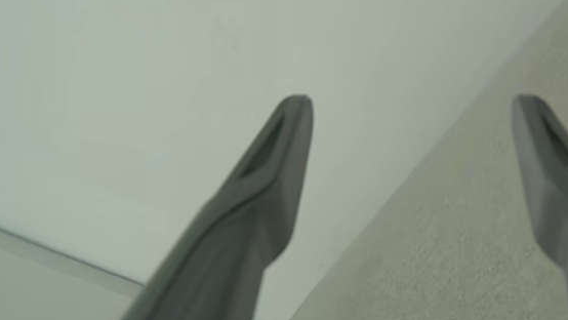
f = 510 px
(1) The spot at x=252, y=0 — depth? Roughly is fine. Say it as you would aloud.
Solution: Twenty-seven inches.
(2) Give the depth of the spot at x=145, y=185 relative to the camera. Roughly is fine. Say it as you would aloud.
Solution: Thirty-nine inches.
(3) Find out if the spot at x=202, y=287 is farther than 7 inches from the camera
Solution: No.
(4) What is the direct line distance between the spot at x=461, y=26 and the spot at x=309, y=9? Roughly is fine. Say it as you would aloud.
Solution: Eight inches.
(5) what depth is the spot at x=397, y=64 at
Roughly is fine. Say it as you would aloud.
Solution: Twenty-six inches.
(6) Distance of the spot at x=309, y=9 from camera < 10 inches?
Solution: No.
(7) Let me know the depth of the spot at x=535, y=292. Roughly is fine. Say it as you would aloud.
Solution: Ten inches.
